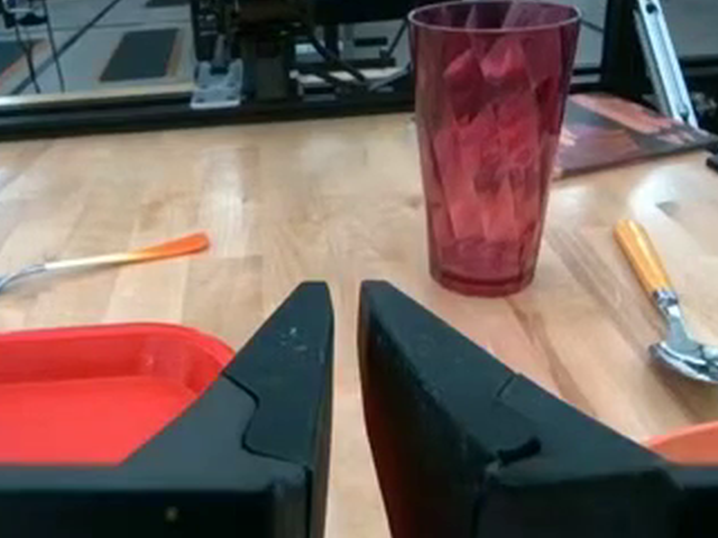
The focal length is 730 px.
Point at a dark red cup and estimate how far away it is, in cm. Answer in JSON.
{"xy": [492, 45], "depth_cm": 36.8}
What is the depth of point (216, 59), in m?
0.85
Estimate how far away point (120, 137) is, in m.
0.76
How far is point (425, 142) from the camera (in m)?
0.42
